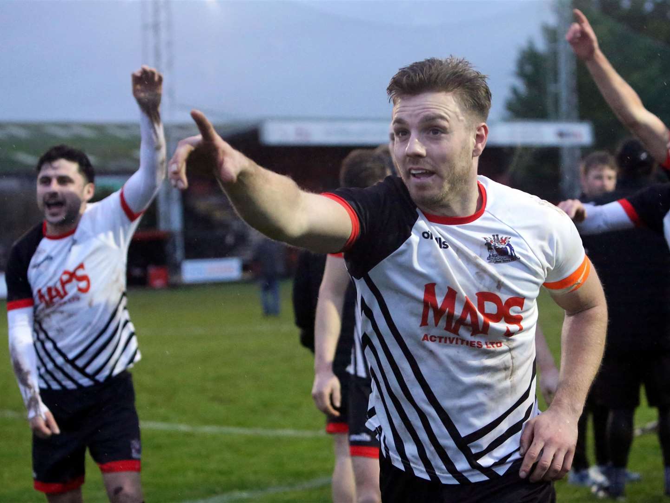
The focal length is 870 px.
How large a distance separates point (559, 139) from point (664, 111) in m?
6.26

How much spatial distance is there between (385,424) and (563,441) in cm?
60

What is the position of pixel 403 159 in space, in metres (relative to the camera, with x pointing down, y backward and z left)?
(-0.28, -2.63, -0.21)

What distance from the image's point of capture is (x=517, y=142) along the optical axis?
1175 inches

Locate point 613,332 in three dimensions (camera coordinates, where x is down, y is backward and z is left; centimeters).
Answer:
(56, -605, -193)

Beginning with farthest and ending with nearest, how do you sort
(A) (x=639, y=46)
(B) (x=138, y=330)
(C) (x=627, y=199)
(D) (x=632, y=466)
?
(A) (x=639, y=46) → (B) (x=138, y=330) → (D) (x=632, y=466) → (C) (x=627, y=199)

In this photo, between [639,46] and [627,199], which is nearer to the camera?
[627,199]

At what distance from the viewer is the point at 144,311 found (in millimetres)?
21100

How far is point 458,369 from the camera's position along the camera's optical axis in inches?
112

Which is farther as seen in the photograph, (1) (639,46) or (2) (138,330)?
(1) (639,46)

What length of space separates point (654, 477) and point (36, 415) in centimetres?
460

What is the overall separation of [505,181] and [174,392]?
1641 centimetres

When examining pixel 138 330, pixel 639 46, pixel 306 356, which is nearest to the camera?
pixel 306 356

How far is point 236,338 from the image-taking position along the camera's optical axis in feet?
51.6

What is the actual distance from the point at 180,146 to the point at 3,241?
26819 mm

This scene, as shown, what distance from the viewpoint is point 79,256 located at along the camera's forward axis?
4.73 metres

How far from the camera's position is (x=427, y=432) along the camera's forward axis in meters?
2.91

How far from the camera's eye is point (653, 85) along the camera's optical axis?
22643 millimetres

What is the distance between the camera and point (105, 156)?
92.2 feet

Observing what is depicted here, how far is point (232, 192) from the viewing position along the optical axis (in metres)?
2.12

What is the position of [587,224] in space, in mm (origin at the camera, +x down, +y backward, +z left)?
(-136, -4444, -1283)

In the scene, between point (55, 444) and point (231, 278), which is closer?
point (55, 444)

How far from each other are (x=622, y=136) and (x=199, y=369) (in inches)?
810
